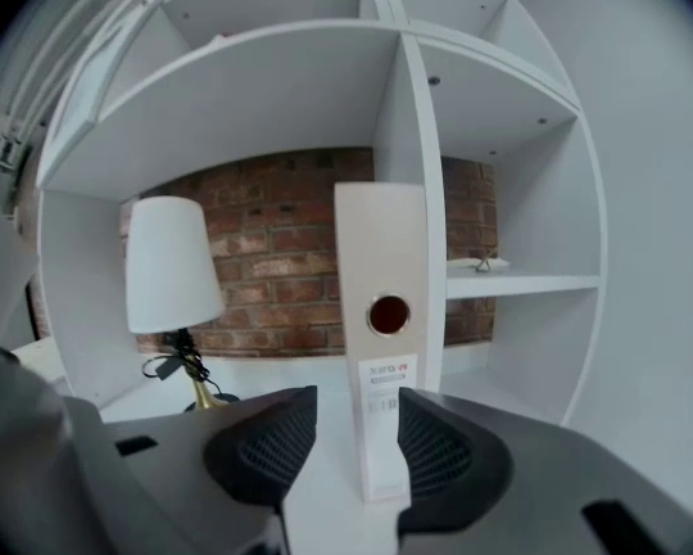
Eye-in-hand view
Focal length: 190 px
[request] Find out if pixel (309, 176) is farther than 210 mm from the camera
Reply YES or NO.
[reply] YES
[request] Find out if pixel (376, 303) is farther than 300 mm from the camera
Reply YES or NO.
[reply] NO
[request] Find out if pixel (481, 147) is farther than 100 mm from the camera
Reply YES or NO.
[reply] YES
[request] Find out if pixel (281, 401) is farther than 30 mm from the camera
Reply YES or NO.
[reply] YES
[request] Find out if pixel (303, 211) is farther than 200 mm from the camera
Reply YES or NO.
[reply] YES
